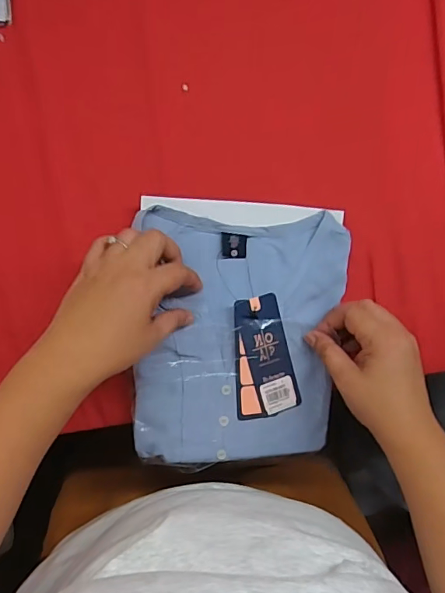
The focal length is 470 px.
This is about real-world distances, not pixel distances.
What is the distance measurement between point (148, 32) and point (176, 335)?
0.956 feet

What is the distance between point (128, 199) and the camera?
0.504 meters

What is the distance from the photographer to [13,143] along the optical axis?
0.473m

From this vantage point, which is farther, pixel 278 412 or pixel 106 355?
pixel 278 412

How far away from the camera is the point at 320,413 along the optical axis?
48.9 centimetres

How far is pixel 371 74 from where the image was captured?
506mm

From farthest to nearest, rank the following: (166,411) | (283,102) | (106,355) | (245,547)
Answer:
(283,102)
(166,411)
(106,355)
(245,547)

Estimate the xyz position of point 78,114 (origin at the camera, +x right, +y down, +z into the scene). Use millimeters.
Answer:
(-141, -173, 487)

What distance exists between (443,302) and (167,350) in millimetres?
301

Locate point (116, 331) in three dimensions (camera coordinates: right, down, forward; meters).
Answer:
(-0.085, 0.030, 0.369)

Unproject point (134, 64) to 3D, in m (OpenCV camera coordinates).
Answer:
(-0.086, -0.220, 0.494)

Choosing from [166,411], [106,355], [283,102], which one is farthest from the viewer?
[283,102]

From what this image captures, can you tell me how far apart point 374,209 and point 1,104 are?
1.256 feet

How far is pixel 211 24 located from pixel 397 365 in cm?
36.8

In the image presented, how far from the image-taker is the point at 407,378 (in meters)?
0.411

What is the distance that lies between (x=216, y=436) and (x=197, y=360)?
0.079 m

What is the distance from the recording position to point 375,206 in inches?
20.29

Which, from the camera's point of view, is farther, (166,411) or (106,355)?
(166,411)

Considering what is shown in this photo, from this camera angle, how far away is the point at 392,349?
0.414 metres

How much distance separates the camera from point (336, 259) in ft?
1.606

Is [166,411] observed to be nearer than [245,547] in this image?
No

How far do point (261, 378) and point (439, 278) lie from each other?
0.729 feet

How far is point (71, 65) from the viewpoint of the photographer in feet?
1.592
